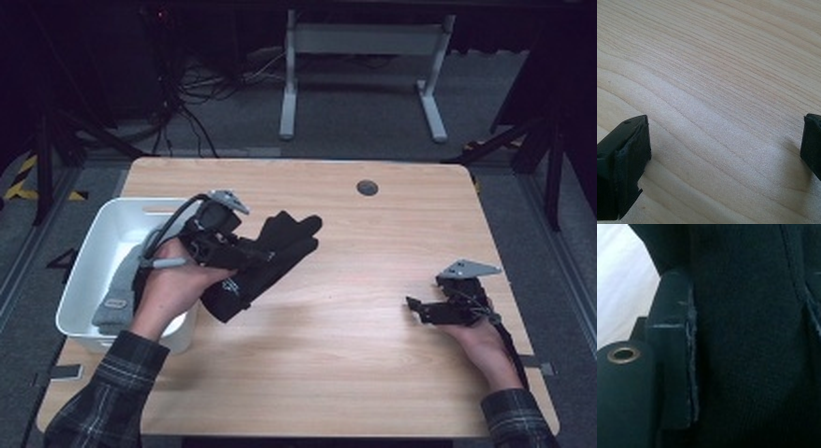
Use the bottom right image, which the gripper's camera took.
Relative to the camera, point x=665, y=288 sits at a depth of 9.8 centimeters.
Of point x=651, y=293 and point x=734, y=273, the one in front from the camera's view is point x=734, y=273.
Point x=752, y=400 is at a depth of 9.5 centimeters.
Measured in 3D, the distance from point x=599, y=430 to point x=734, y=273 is 5.1 centimeters.
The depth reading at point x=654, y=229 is 11.0 centimeters.
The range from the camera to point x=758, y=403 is 9.5 centimeters.
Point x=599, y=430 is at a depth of 5.9 centimeters.
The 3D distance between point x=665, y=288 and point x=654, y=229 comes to 2.3 centimeters.
